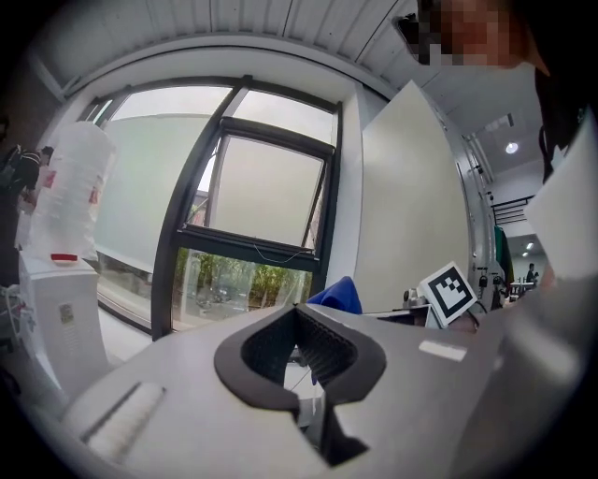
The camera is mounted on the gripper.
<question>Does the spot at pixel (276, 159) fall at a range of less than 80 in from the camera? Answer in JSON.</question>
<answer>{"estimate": true}</answer>
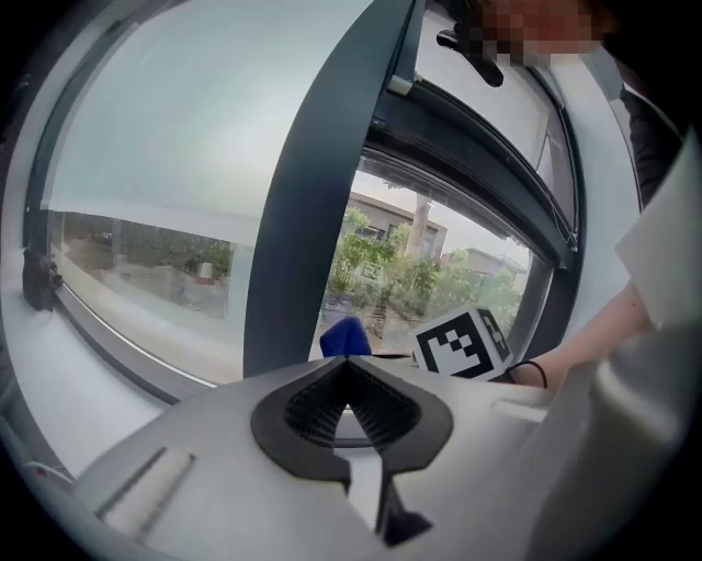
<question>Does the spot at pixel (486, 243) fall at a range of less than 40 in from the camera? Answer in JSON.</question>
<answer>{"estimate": true}</answer>
